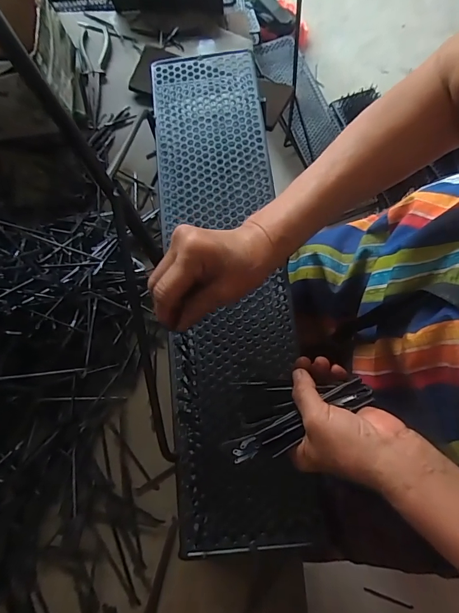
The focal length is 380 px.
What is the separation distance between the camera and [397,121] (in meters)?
0.31

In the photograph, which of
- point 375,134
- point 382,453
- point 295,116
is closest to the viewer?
point 382,453

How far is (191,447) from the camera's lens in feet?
1.26

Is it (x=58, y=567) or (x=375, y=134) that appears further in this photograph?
(x=58, y=567)

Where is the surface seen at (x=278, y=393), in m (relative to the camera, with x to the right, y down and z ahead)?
(0.046, 0.082, 0.353)

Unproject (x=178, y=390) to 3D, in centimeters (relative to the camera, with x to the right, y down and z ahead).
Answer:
(-5.5, 9.0, 40.4)

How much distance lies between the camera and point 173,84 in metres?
0.51

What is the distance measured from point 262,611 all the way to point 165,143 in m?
0.57

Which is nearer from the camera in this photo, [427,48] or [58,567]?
[58,567]

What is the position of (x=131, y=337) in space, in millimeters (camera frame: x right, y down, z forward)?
(-131, 41, 499)

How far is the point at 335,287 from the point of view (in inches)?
19.54

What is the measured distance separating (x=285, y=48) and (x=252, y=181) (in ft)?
3.02

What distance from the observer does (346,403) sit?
333 mm

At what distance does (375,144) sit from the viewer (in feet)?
1.04

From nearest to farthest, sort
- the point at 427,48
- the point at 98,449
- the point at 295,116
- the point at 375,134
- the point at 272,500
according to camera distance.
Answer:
the point at 375,134 < the point at 272,500 < the point at 98,449 < the point at 295,116 < the point at 427,48

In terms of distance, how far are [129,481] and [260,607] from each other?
0.20m

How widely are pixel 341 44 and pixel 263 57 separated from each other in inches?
13.46

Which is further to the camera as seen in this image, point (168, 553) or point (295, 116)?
point (295, 116)

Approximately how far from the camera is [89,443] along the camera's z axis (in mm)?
469

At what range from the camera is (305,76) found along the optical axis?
1129 millimetres

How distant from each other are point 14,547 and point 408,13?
1.76 meters

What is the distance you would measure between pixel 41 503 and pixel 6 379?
0.16m

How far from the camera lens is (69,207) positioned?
56.2 cm
